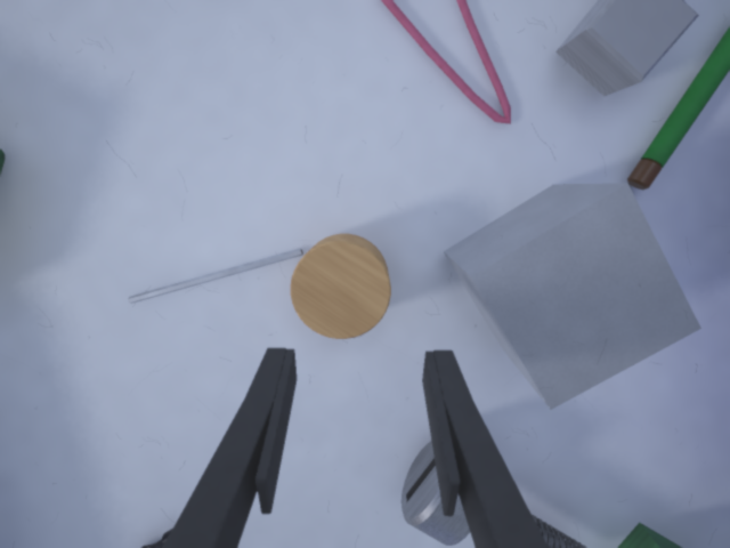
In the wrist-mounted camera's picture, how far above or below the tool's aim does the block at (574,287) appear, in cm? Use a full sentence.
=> In the end effector frame, the vertical misalignment between the approach axis and the block at (574,287) is 2.1cm up.
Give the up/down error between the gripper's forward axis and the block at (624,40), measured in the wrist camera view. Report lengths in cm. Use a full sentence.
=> In end-effector coordinates, the vertical delta from the gripper's pointing axis to the block at (624,40) is 8.6cm up.
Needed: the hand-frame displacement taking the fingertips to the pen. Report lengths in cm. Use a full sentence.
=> In the end effector's own frame, reaching the pen takes a move of 12.3cm to the right, 6.1cm up and 7.1cm forward.
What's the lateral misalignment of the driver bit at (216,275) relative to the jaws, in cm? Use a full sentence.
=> In the left-right direction, the driver bit at (216,275) is displaced from the claw by 6.2cm to the left.
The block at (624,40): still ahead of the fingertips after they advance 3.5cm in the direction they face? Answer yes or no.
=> yes
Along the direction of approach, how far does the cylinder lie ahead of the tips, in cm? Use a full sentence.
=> The approach depth from the fingertips to the cylinder is about 3.5cm.
